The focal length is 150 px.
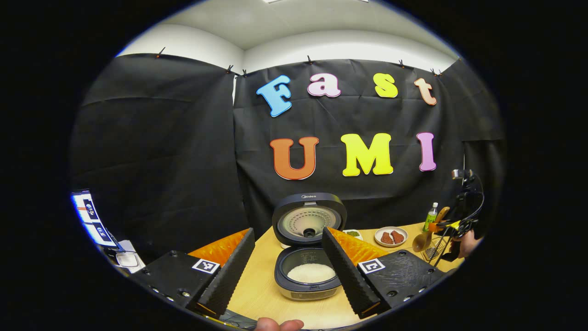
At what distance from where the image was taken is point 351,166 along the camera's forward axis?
2.745 feet

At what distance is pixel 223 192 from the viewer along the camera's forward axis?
85.9 centimetres

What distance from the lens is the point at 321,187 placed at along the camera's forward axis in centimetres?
88.7

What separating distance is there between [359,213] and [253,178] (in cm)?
75.1

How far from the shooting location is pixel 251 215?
3.327 feet

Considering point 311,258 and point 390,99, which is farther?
point 390,99

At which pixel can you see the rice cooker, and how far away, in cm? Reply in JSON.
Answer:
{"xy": [308, 257], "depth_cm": 43.7}

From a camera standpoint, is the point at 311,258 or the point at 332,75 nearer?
the point at 311,258

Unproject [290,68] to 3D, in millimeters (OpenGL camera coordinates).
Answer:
(-27, 825, -846)

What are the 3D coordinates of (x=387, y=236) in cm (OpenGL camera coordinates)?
(47.9, -39.6, -56.1)

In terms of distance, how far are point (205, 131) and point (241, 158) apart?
33.2 centimetres

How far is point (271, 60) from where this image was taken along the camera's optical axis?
0.89 meters

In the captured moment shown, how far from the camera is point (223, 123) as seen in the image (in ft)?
2.83

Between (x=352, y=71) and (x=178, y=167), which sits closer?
(x=178, y=167)

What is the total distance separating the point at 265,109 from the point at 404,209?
1233 millimetres

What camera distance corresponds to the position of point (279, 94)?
889mm

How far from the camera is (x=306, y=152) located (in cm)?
89.7

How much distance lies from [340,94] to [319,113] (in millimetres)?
209
